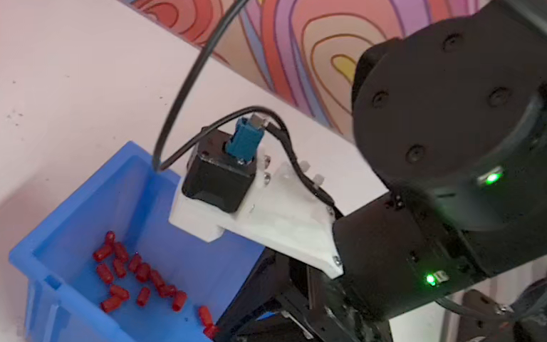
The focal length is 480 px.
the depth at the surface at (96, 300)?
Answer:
~40.5cm
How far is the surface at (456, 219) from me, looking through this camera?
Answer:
~22.3cm
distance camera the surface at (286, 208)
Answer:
~26.6cm
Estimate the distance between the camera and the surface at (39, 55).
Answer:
~59.6cm
